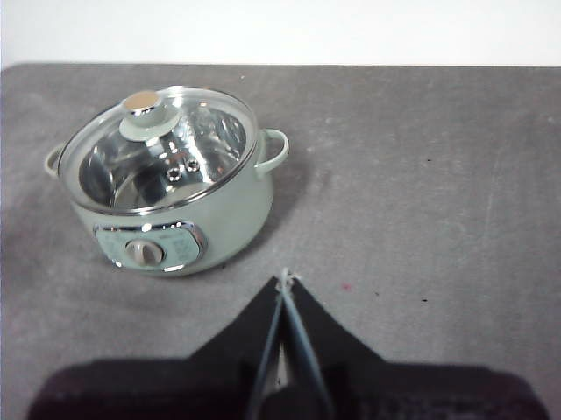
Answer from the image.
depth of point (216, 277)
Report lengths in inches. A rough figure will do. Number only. 20
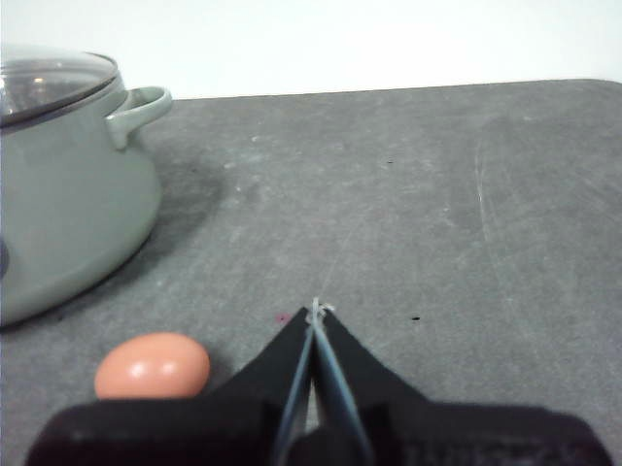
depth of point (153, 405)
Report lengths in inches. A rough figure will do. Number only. 2
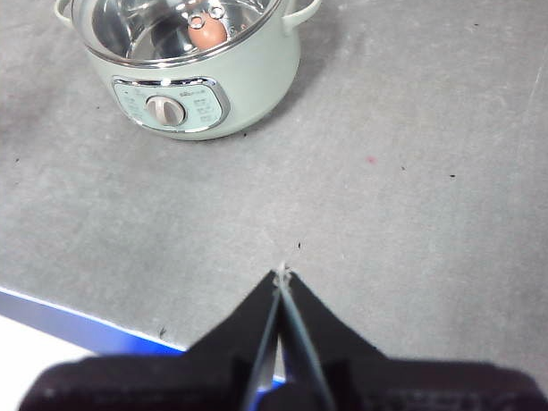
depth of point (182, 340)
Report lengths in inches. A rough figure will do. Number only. 16
